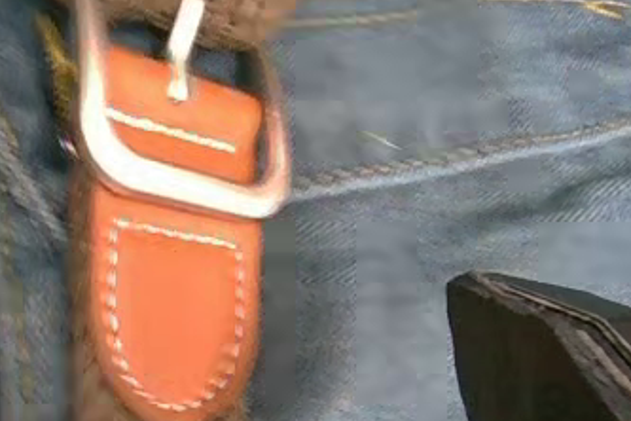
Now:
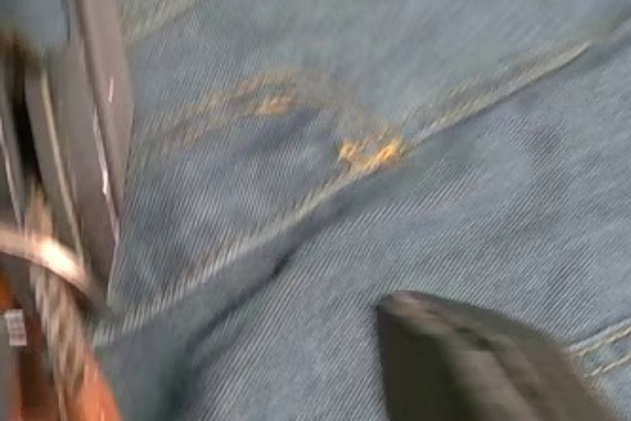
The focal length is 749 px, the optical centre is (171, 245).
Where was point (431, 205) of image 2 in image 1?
out of view
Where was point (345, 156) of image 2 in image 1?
out of view
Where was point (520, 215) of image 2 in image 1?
out of view
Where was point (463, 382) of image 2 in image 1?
on the gripper
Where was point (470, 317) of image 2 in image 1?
on the gripper
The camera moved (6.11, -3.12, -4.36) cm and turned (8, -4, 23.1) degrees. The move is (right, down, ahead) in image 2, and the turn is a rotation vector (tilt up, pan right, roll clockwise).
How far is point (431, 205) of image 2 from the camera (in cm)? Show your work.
In image 1: out of view, so can't triangulate
Depth ~ 21.8 cm
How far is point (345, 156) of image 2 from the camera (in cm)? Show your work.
In image 1: out of view, so can't triangulate
Depth ~ 22.2 cm
